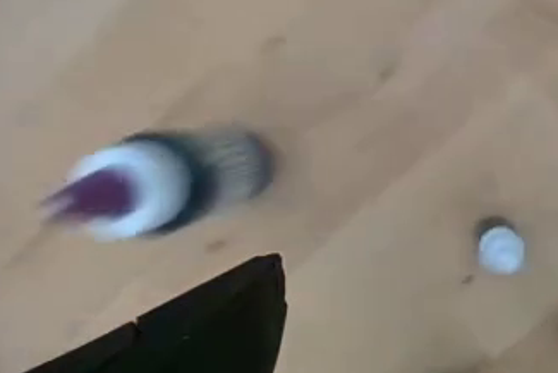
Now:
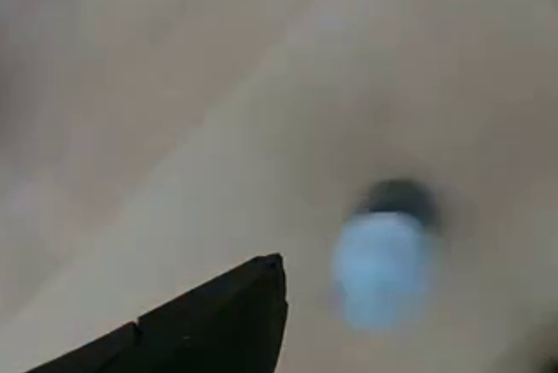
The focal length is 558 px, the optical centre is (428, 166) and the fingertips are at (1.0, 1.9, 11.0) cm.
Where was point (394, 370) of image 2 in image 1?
[486, 323]
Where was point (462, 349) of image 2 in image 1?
[526, 311]
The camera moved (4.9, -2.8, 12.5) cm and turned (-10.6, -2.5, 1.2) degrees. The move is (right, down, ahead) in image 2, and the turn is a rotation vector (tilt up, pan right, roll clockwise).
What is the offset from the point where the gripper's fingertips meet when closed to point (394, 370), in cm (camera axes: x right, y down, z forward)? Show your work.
Match in image 1: (486, 323)
Lens distortion: small
Corrected for the turn = (486, 323) rotated by (10.6, 2.5, -1.2) degrees = (511, 215)
Disparity in y = 215 - 370 = -155 px
Pixels from centre = 215 - 166 = 49 px
Depth = (focal length * move down - pixels from centre * move ahead) / disparity = (558 * (-2.8) - 49 * 12.5) / (-155) = (-1562.4 - 612.5) / (-155) = -2174.9 / (-155) = 14.0 cm
Right of the camera = (x - centre x) * depth / focal length = (394 - 428) * 14.0 / 558 = -0.9 cm
Down from the camera = (y - centre y) * depth / focal length = (370 - 166) * 14.0 / 558 = 5.1 cm
Offset = (right, down, depth) - fingertips = (-0.9, 5.1, 14.0) - (1.0, 1.9, 11.0) = (-1.9, 3.2, 3.0) cm
Between the fingers? no
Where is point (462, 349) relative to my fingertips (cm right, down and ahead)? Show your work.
Match in image 1: (526, 311)
Lens distortion: small
Corrected for the turn = (526, 311) rotated by (10.6, 2.5, -1.2) degrees = (550, 203)
Disparity in y = 203 - 349 = -146 px
Pixels from centre = 203 - 166 = 37 px
Depth = (focal length * move down - pixels from centre * move ahead) / disparity = (558 * (-2.8) - 37 * 12.5) / (-146) = (-1562.4 - 462.5) / (-146) = -2024.9 / (-146) = 13.9 cm
Right of the camera = (x - centre x) * depth / focal length = (462 - 428) * 13.9 / 558 = 0.8 cm
Down from the camera = (y - centre y) * depth / focal length = (349 - 166) * 13.9 / 558 = 4.6 cm
Offset = (right, down, depth) - fingertips = (0.8, 4.6, 13.9) - (1.0, 1.9, 11.0) = (-0.2, 2.7, 2.9) cm
Between the fingers? no
